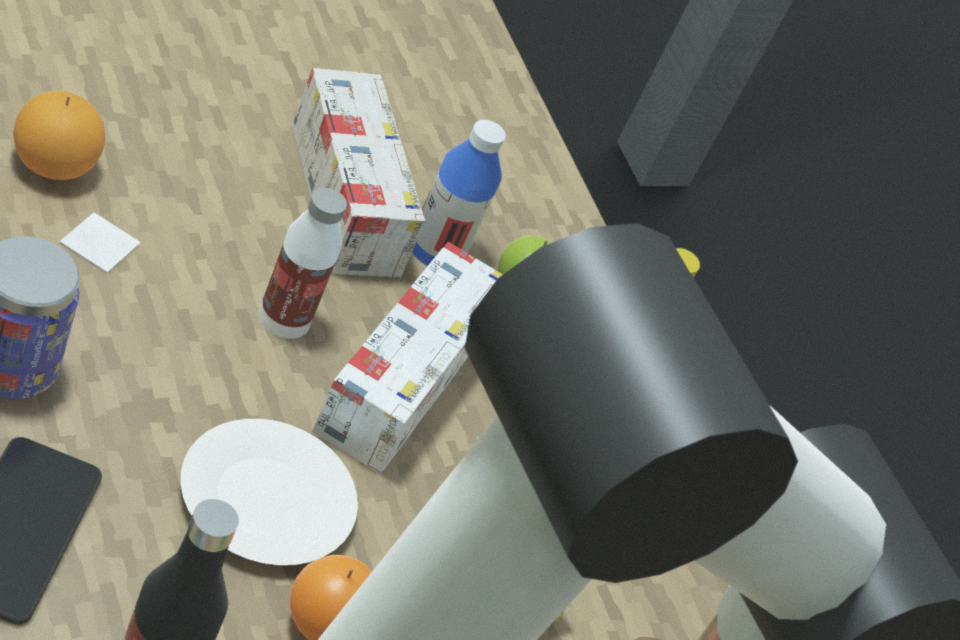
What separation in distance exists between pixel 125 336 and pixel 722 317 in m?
1.688

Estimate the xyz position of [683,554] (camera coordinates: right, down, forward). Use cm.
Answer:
(8.8, 10.1, 82.3)

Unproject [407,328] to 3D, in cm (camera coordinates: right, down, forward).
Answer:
(-6.2, 0.7, 163.4)

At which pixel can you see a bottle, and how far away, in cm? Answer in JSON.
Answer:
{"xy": [189, 582], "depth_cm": 125.5}

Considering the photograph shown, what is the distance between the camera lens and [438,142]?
1928 mm

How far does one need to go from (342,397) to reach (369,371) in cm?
3.2

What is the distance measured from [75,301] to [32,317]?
41mm

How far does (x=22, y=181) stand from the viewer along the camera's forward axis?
1700 mm

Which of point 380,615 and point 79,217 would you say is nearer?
point 380,615

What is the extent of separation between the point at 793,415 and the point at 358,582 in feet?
5.618

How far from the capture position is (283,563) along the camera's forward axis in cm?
149.3

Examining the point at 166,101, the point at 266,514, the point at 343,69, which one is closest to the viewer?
the point at 266,514

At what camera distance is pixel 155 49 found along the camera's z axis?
6.171ft

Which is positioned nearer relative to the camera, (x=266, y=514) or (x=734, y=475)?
(x=734, y=475)

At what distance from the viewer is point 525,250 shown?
1774 millimetres

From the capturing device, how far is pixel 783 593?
36.67 inches

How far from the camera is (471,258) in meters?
1.721

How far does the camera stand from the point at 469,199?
1.736 metres
